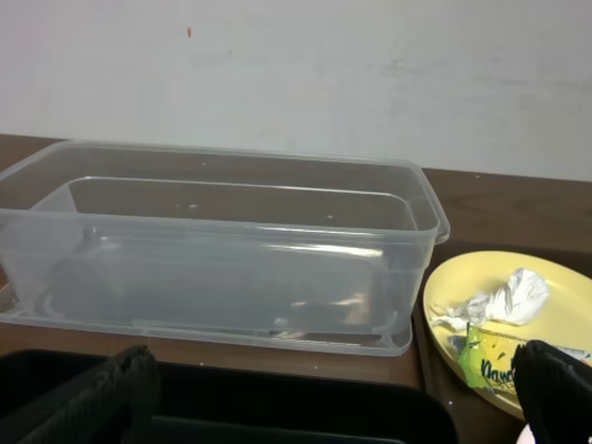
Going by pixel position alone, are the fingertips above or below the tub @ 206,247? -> below
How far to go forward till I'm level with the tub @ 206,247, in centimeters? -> around 16 centimeters
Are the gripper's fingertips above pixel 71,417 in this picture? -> yes
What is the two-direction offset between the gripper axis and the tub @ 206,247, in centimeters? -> left 8 centimeters, down 6 centimeters
